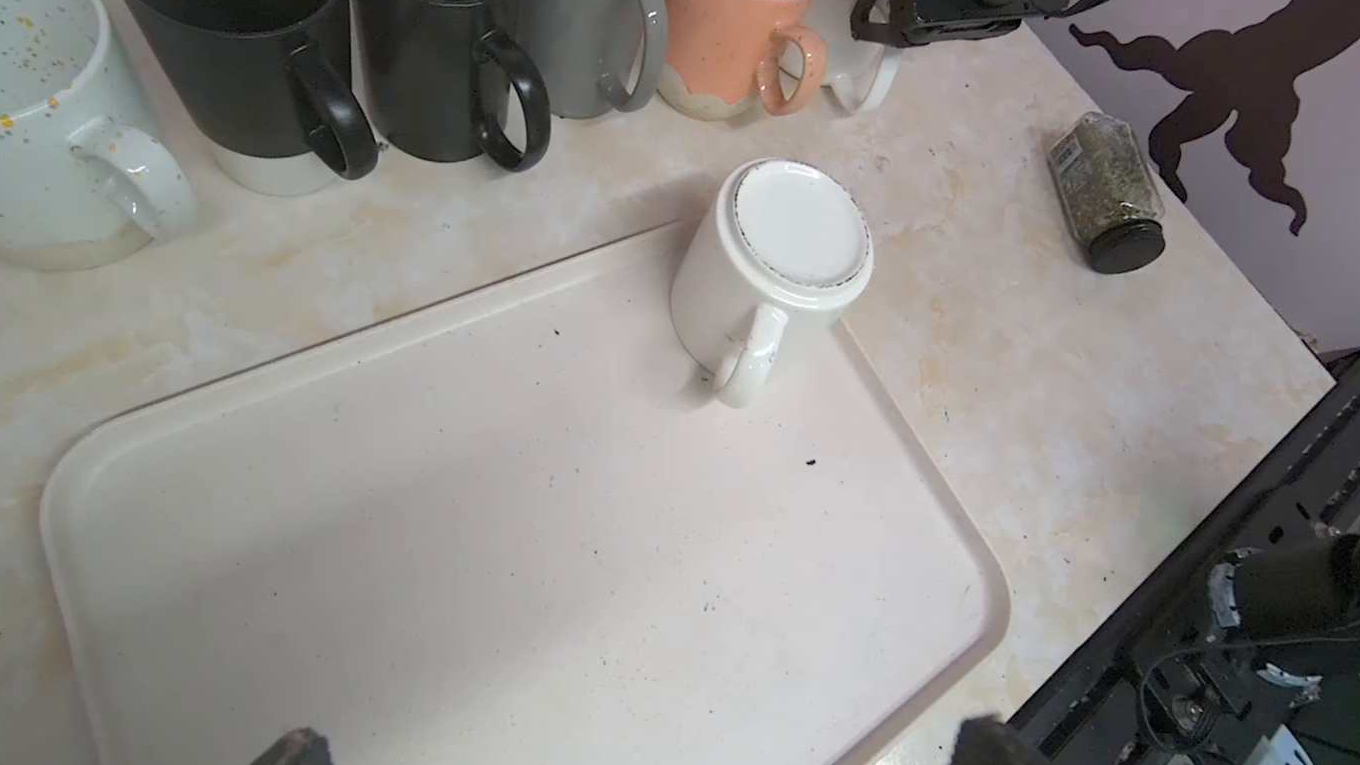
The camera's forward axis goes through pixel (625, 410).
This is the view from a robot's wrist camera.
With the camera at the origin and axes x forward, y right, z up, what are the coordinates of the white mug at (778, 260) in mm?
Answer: [305, 63, 54]
